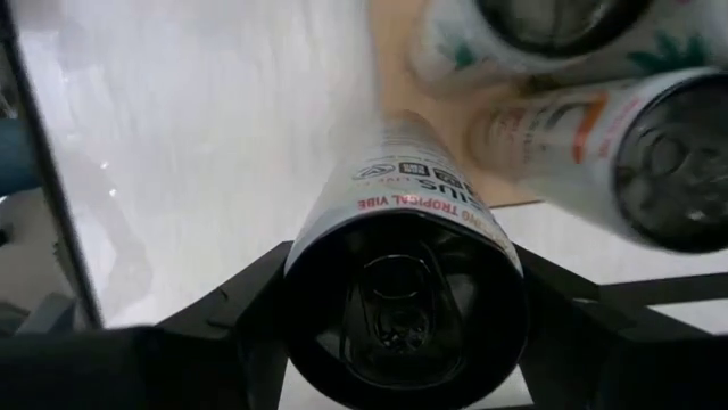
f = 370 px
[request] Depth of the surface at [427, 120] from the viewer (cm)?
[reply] 25.1 cm.
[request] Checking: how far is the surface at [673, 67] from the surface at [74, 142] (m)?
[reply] 0.385 m.
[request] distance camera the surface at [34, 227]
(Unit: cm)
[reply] 111.6 cm.
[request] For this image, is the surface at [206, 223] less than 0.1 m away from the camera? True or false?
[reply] False.
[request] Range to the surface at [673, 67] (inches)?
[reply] 5.0 in.
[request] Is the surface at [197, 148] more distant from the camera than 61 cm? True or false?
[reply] False.
